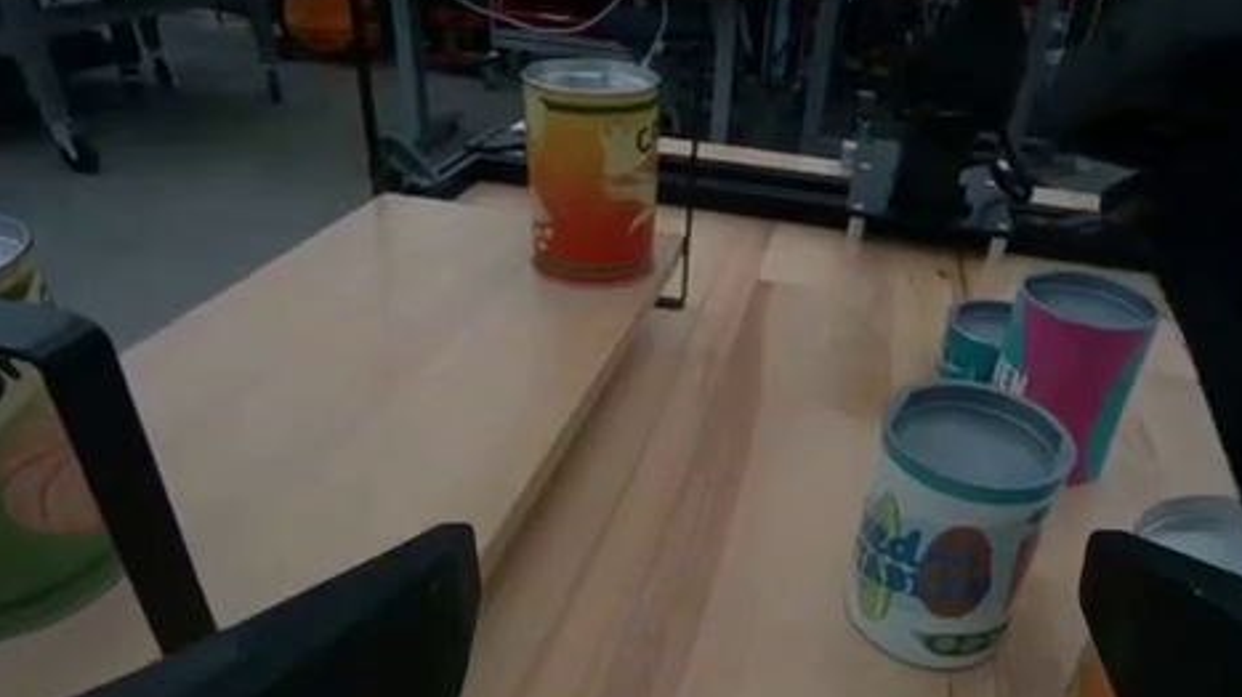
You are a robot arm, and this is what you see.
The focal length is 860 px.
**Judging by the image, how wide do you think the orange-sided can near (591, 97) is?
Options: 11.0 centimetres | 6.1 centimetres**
6.1 centimetres

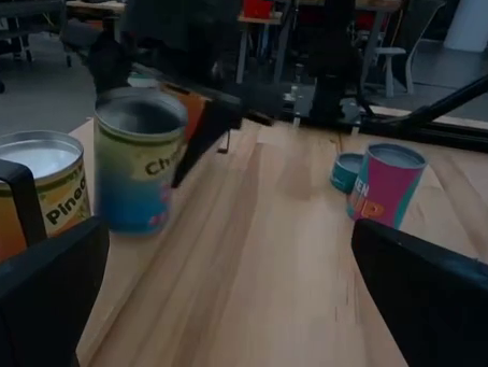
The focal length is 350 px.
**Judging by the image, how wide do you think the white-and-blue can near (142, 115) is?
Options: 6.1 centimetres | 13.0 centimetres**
6.1 centimetres

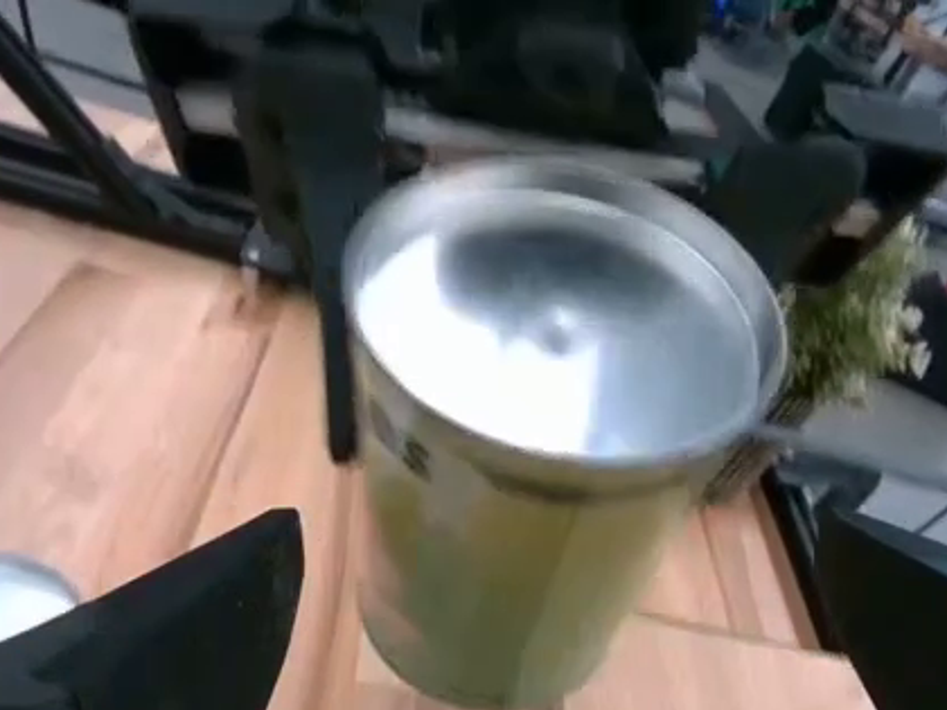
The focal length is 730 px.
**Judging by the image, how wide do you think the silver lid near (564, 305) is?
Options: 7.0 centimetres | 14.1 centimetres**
7.0 centimetres

